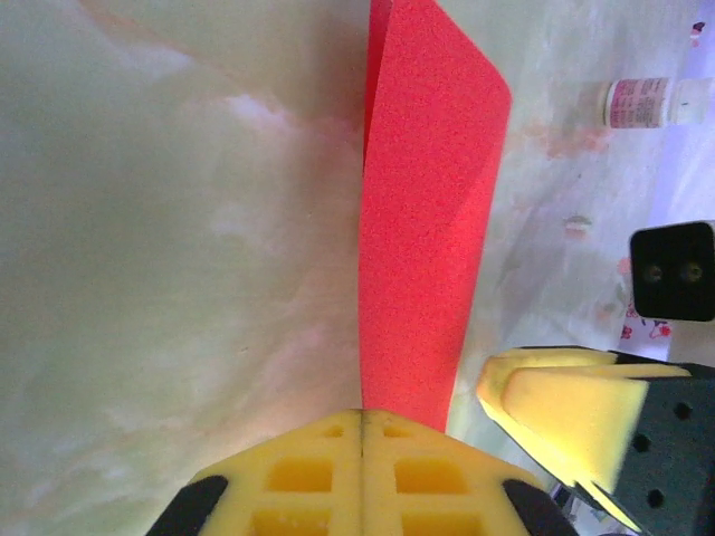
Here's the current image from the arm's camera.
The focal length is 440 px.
- Is pixel x=535, y=393 in excess of 10 centimeters from the lens?
(a) No
(b) Yes
- (b) Yes
- Pixel x=488, y=456 and pixel x=669, y=481: which one is nearer to the camera?
(a) pixel x=488, y=456
(b) pixel x=669, y=481
- (a) pixel x=488, y=456
- What is the Euclidean distance between pixel x=115, y=152 and pixel x=669, y=481?
(a) 36 centimeters
(b) 17 centimeters
(c) 4 centimeters
(d) 8 centimeters
- (b) 17 centimeters
